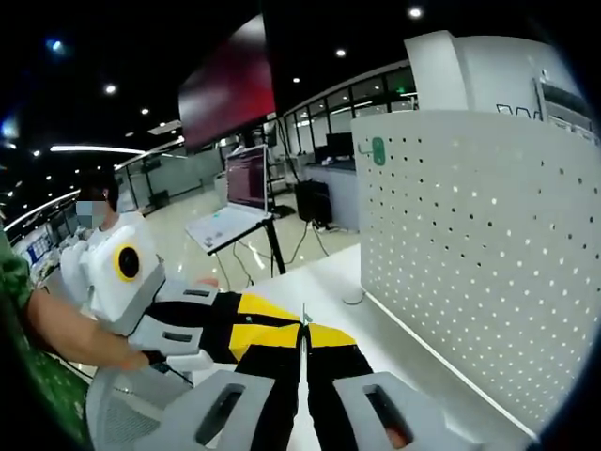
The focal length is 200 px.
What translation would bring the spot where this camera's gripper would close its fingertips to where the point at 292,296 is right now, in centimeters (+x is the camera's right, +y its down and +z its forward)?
(-3.9, 10.2, 34.3)

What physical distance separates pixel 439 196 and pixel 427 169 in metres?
0.036

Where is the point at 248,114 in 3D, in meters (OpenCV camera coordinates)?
(-0.152, -0.325, 0.460)

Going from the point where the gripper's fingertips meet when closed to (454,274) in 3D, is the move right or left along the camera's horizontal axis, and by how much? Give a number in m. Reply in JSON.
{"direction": "right", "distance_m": 0.185}

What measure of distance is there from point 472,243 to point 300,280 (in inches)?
16.80

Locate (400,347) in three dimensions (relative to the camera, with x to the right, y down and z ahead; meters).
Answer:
(0.177, 0.210, 0.288)

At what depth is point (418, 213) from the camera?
0.238 m

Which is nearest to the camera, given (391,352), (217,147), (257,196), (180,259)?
(391,352)

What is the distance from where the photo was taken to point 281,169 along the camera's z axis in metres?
4.908

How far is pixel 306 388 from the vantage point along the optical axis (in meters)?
0.253

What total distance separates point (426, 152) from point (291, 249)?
214.9 cm

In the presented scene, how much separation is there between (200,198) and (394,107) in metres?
5.619

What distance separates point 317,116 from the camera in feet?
15.094

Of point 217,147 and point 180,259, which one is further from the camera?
point 217,147

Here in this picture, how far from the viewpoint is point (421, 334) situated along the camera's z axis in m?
0.279

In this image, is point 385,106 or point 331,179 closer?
point 331,179

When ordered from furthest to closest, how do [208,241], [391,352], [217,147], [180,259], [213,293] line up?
[217,147] → [180,259] → [208,241] → [391,352] → [213,293]

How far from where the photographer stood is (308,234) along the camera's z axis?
8.413ft

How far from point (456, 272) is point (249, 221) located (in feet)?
2.044

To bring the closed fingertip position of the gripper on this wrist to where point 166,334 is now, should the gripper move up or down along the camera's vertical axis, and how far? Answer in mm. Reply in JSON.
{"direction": "down", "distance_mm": 18}

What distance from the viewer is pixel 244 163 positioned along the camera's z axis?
0.713 m

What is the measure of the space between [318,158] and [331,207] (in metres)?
0.754

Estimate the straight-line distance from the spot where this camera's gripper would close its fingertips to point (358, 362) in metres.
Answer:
0.064

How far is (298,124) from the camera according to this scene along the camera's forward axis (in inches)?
207.49

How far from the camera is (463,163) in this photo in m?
0.151

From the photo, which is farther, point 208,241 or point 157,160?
point 157,160

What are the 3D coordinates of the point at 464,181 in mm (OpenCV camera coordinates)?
(174, -55, 158)
